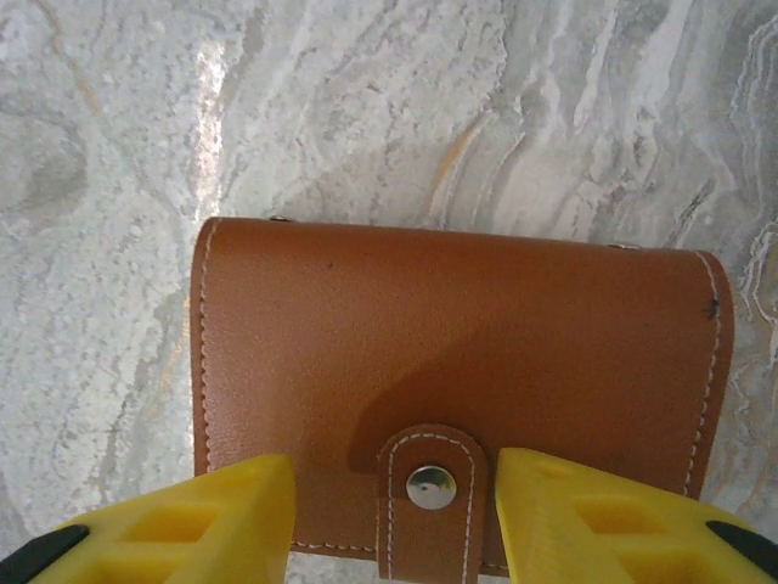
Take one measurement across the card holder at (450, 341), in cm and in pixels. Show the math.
Physical size ≈ 9.8 cm
Edge pixels: (192, 390), (716, 426)
Apparent size = √((716 − 192)² + (426 − 390)²) = 525 px
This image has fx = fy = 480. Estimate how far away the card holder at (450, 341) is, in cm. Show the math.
Distance = focal length × physical size / apparent size = 480 × 9.8 / 525 = 9.0 cm
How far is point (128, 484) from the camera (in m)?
0.127
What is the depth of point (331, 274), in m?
0.088
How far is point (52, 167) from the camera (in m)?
0.122
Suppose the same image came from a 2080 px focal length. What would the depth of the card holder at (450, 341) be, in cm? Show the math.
Distance = focal length × physical size / apparent size = 2080 × 9.8 / 525 = 38.8 cm
